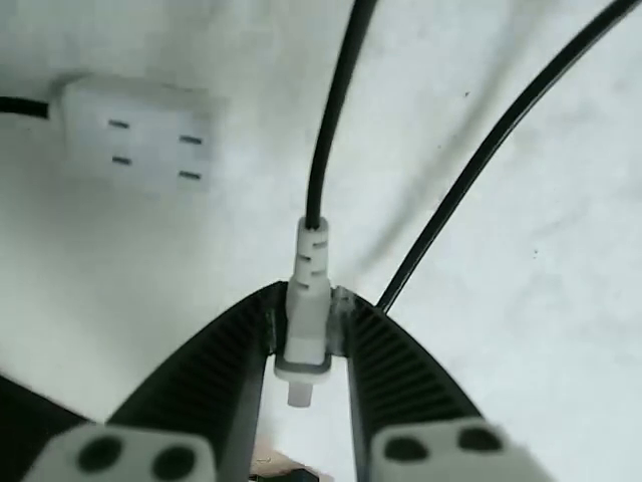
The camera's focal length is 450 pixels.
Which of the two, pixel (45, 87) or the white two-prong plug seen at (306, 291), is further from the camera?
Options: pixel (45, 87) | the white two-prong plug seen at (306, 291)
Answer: pixel (45, 87)
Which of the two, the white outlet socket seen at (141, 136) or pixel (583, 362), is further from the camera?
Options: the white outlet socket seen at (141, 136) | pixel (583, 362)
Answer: pixel (583, 362)
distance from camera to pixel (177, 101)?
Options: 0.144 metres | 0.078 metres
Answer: 0.144 metres
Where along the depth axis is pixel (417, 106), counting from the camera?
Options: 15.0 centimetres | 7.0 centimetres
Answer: 15.0 centimetres
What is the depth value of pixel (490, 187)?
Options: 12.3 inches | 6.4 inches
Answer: 6.4 inches
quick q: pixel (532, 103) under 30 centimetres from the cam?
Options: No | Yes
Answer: Yes
